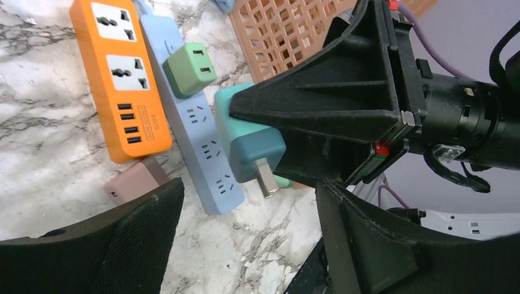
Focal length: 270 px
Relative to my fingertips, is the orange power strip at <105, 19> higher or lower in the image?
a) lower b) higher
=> b
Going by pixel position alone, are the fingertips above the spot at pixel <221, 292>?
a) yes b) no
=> a
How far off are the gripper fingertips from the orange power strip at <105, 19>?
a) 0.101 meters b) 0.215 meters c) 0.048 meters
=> b
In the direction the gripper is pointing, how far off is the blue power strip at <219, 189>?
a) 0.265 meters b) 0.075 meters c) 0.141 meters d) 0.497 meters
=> b
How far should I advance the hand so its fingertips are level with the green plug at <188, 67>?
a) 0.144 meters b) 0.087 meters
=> a
